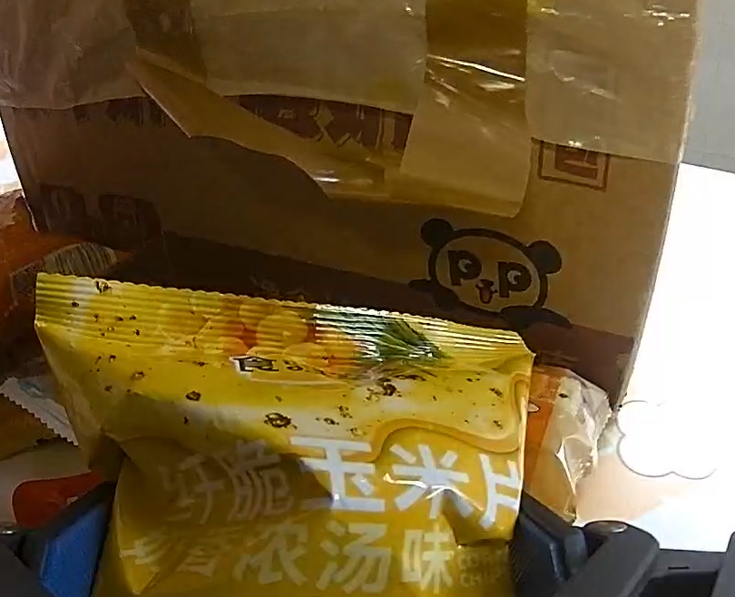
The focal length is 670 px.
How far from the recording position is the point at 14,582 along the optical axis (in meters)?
0.070

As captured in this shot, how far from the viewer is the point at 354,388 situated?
4.71 inches

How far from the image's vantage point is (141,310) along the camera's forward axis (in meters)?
0.126

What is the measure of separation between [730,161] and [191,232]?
1425mm

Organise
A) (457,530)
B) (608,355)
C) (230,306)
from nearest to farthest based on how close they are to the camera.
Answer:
1. (457,530)
2. (230,306)
3. (608,355)

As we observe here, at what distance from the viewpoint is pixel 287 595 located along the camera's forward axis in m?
0.096

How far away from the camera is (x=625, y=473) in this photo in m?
0.211

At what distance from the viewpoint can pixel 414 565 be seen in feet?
0.326

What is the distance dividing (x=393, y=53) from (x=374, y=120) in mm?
23

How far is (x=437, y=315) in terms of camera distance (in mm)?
239

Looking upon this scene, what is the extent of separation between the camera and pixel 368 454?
0.108 meters

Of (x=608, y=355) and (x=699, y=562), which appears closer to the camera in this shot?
(x=699, y=562)

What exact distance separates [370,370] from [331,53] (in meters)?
0.112

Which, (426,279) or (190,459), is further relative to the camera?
(426,279)

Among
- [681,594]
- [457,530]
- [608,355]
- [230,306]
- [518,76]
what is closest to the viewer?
[681,594]

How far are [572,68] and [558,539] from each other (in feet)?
0.407

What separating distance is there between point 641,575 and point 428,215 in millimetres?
153

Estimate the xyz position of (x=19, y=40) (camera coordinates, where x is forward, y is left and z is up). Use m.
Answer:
(0.245, 0.144, 0.112)

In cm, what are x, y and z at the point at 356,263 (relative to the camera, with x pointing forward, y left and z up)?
(24.2, 0.4, 1.2)

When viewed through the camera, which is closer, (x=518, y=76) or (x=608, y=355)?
(x=518, y=76)

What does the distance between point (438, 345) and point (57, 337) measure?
0.074 m

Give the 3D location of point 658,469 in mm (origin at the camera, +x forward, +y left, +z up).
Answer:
(212, -100, -57)

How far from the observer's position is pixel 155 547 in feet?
0.337
